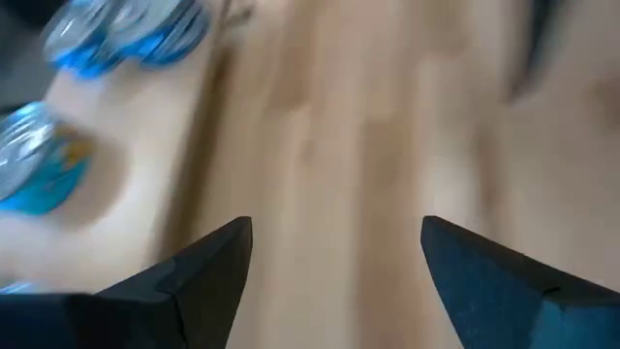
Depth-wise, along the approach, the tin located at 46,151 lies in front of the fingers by 12.0 cm.
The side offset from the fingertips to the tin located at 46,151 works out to 20.2 cm to the left.
